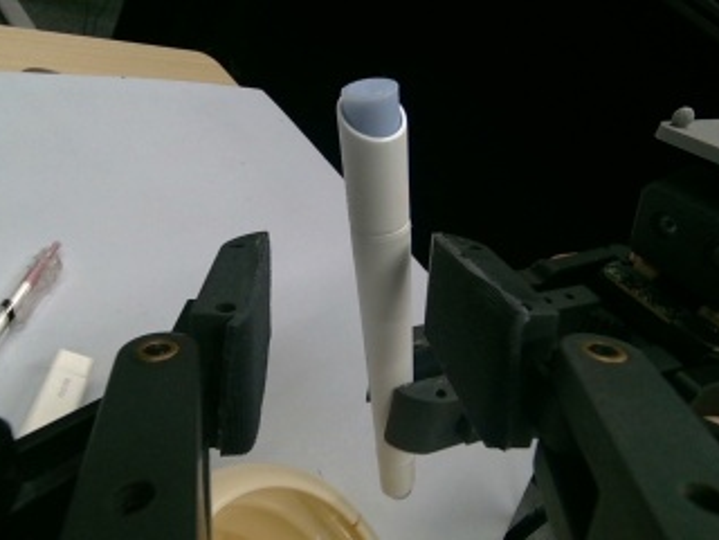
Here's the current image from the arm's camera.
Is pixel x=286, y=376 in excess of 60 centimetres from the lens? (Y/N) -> N.
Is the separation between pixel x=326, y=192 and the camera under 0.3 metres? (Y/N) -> N.
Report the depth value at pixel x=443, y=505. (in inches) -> 13.6 inches.
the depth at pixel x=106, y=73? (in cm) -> 45.4 centimetres.
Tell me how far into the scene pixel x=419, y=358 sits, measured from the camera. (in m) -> 0.154 metres.
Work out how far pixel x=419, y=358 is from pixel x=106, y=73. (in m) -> 0.457 metres.
